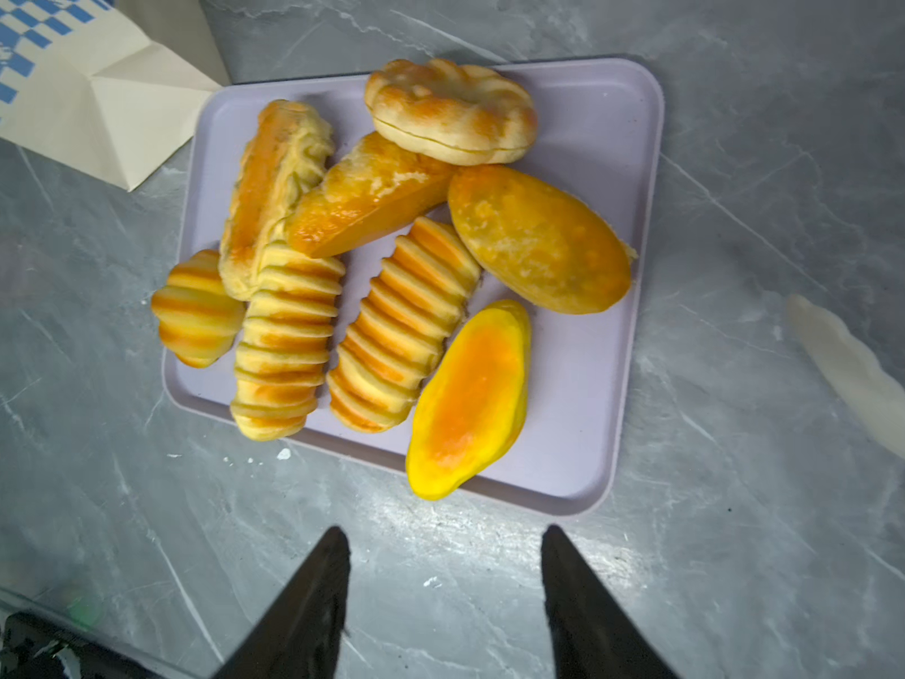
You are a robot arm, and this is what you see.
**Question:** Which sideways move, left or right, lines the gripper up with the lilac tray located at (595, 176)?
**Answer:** right

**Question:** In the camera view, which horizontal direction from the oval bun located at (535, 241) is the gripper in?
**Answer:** left

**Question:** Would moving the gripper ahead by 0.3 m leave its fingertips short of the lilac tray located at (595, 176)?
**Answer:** no

